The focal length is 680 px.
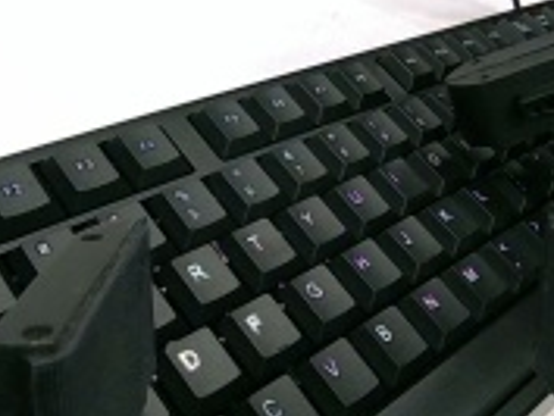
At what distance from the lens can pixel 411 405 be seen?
0.531 ft

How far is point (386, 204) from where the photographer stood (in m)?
0.199

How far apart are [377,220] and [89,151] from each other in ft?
0.269

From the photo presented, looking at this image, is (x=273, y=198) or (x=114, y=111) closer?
(x=273, y=198)

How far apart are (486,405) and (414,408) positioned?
2.1 cm

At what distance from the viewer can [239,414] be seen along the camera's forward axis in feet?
0.485

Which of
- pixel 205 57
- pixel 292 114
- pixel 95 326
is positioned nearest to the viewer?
pixel 95 326

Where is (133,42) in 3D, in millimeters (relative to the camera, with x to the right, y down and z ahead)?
(-53, -61, 250)

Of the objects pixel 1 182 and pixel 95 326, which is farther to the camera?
pixel 1 182

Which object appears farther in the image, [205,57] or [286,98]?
[205,57]

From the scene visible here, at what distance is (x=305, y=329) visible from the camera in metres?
0.169

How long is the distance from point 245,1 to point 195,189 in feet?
0.446

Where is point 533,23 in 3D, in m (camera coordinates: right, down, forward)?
(0.116, -0.083, 0.305)

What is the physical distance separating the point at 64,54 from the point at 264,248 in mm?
111

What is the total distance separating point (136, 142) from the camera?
185 millimetres

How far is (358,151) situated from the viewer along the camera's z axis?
0.693 feet

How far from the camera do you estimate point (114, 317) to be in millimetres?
84

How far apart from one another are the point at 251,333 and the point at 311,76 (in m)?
0.102

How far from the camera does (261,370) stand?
0.512ft

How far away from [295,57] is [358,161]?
8.0cm

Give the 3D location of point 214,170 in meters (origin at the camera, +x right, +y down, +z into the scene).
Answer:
(-0.018, -0.011, 0.193)

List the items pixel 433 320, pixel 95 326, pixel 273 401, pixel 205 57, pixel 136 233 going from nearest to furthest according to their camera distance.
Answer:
1. pixel 95 326
2. pixel 136 233
3. pixel 273 401
4. pixel 433 320
5. pixel 205 57

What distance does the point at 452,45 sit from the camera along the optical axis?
0.890 ft
